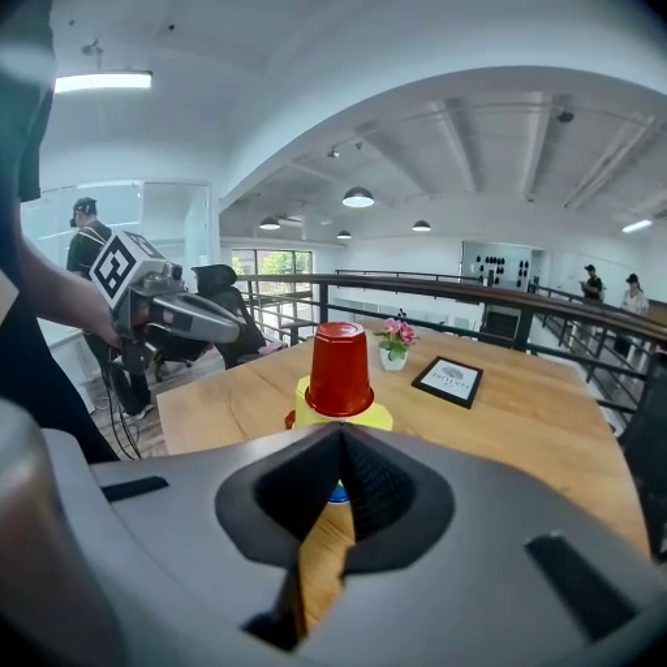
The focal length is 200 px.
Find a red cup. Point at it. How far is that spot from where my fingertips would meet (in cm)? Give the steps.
Where the fingertips would meet: at (330, 421), depth ≈ 10.7 cm
Red cup: at (340, 390), depth ≈ 17.3 cm
Ahead = object depth - fingertip depth = 17.3 - 10.7 = 6.6 cm
Right of the fingertips ≈ 0.5 cm
Down from the fingertips ≈ 0.2 cm
Straight-line distance = sqrt(ahead^2 + right^2 + down^2) = sqrt(6.6^2 + 0.5^2 + 0.2^2) = 6.6 cm
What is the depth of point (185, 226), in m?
2.619
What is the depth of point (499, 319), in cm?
427.6
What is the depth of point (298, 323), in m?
1.472
